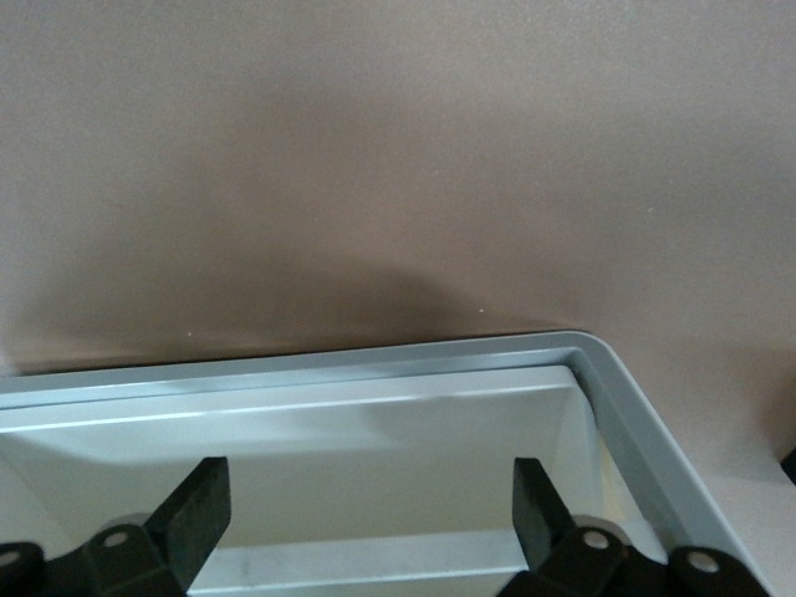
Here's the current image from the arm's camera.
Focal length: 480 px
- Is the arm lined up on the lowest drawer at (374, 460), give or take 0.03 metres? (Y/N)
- Y
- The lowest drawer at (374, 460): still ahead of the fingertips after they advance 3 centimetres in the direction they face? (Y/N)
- Y
